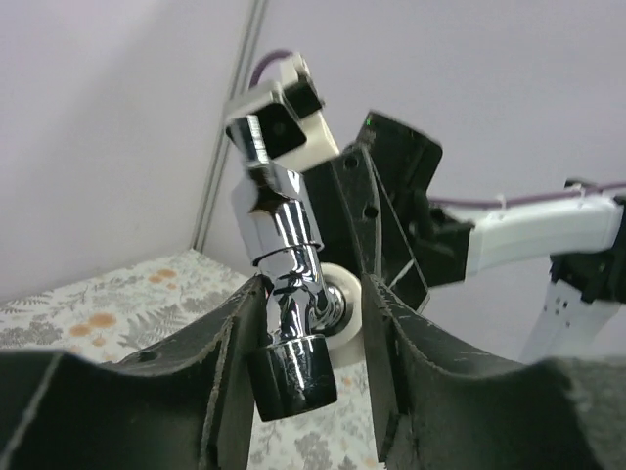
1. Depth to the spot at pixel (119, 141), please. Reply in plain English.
689 mm from the camera.
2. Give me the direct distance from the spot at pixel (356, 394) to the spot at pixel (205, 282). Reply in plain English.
They're about 410 mm apart.
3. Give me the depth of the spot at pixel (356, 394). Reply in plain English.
I'd say 675 mm.
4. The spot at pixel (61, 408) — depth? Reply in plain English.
I'd say 36 mm.
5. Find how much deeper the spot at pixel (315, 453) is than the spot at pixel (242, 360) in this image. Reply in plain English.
Depth difference is 427 mm.
